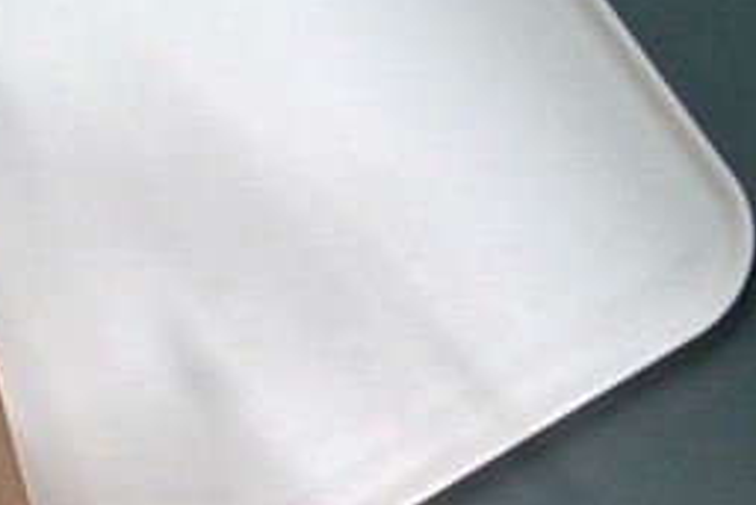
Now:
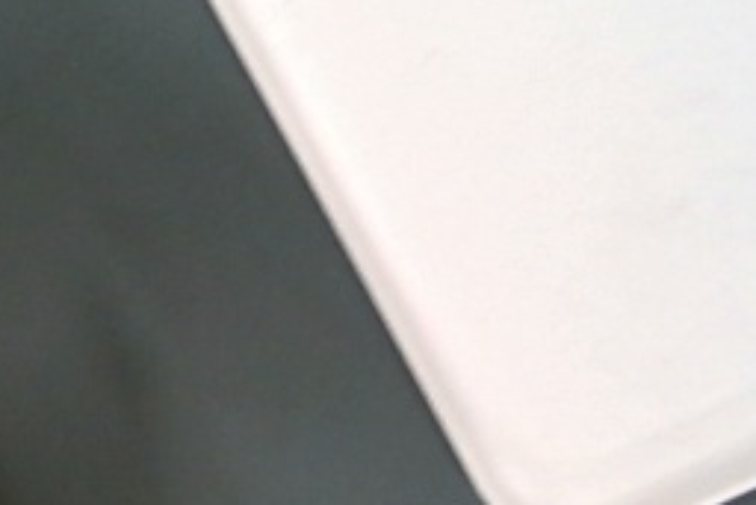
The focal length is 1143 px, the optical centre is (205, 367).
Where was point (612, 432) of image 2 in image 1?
out of view
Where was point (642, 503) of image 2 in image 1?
out of view
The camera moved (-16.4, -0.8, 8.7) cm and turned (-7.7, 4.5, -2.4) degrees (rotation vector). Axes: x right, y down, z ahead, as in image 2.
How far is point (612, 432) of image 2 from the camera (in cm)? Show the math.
In image 1: out of view, so can't triangulate
Estimated depth ≈ 33.8 cm
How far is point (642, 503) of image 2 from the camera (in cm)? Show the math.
In image 1: out of view, so can't triangulate
Estimated depth ≈ 33.7 cm
